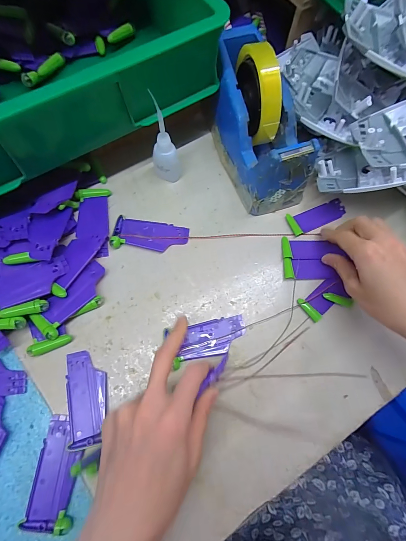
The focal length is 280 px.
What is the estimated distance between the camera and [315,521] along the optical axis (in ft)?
1.14

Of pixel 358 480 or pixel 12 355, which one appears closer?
pixel 12 355

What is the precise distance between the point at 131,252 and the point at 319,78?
34.6 centimetres

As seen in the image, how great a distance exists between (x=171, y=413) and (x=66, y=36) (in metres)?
0.41

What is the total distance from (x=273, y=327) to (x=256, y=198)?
15.1cm

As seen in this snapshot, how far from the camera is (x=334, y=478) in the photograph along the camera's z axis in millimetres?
351

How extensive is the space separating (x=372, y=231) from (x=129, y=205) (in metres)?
0.28

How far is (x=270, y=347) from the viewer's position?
0.31 meters

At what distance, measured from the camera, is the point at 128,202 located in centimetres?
35.4

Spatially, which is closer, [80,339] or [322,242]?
[80,339]

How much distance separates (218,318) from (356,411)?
16.9cm

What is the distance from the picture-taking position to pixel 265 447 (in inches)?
10.90

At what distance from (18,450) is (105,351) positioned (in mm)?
117

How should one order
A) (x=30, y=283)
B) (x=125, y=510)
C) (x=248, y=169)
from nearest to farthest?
(x=125, y=510) < (x=30, y=283) < (x=248, y=169)

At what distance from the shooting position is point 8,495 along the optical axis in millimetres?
253

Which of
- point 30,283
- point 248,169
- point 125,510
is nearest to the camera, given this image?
point 125,510

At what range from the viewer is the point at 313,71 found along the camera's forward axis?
1.237ft

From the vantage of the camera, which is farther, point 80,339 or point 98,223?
point 98,223

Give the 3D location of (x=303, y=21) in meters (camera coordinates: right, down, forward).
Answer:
(0.135, -0.334, 0.370)

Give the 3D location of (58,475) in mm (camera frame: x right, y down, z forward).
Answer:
(-134, 191, 257)

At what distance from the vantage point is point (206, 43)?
270 mm

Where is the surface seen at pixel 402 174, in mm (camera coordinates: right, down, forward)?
(211, -102, 293)

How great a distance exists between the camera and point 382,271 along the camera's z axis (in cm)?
24.9
